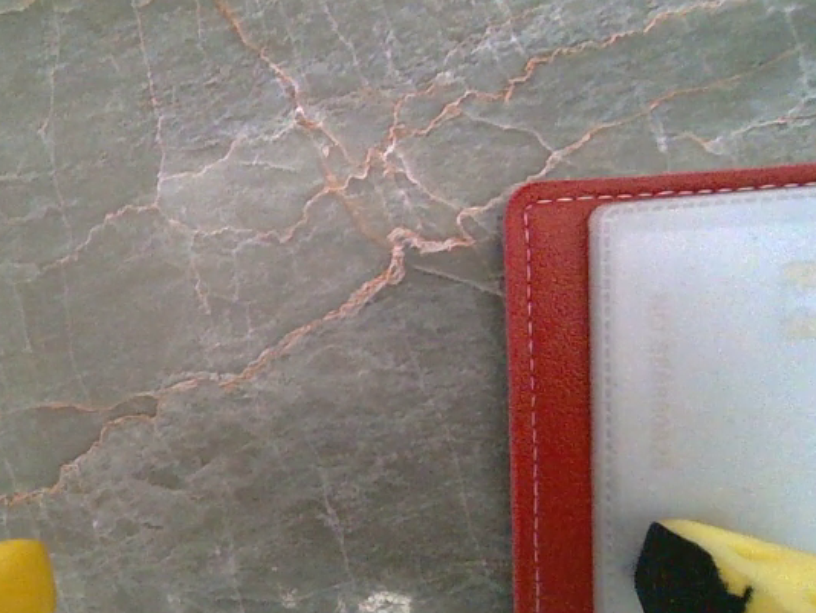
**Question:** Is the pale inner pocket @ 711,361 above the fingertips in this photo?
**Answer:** yes

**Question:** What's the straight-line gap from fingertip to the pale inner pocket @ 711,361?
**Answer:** 0.065 meters

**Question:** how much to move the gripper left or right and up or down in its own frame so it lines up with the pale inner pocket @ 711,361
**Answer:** 0.057 meters to the right, 0.027 meters up

